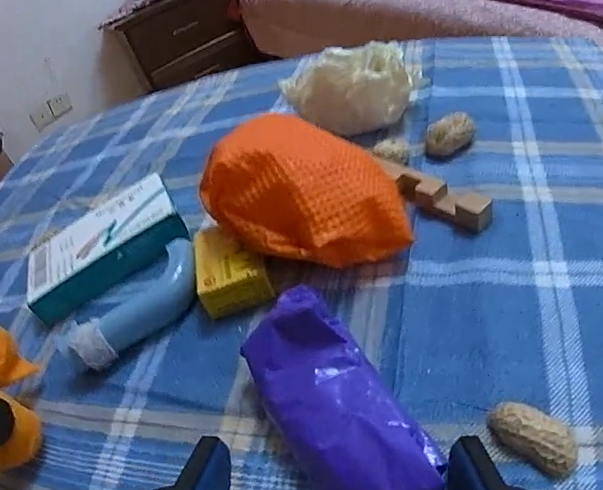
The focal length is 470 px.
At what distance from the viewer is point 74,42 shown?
1676 millimetres

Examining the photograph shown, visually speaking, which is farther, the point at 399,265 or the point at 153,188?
the point at 153,188

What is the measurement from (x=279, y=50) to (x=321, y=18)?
350 millimetres

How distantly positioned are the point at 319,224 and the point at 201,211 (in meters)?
0.107

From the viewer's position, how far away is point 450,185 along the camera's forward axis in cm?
20.7

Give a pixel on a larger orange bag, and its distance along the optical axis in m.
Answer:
[302, 192], 0.163 m

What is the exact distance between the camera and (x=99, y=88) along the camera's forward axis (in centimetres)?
182.3

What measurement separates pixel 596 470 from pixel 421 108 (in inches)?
8.65

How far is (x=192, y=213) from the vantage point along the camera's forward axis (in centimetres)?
25.0

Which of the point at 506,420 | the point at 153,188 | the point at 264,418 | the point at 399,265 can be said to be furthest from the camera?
the point at 153,188

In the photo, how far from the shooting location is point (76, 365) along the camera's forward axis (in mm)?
177

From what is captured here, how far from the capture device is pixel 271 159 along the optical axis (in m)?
0.168

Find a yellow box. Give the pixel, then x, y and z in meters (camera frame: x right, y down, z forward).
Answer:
(229, 271), at (-0.027, 0.010, 0.179)

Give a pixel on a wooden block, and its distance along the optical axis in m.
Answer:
(447, 202), 0.192 m

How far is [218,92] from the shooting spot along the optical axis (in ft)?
1.243

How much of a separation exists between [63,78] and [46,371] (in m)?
1.924

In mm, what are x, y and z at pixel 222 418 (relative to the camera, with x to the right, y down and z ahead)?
(-28, 58, 151)

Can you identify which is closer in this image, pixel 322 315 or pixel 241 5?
pixel 322 315

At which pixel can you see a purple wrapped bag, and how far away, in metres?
(341, 421), 0.113 metres

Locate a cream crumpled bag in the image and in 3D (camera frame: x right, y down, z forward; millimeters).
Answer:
(350, 84), at (24, -83, 233)

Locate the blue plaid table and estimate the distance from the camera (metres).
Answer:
(602, 330), 0.132 metres

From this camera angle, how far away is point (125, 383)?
176 millimetres

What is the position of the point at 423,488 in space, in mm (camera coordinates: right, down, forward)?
(28, 55, 94)
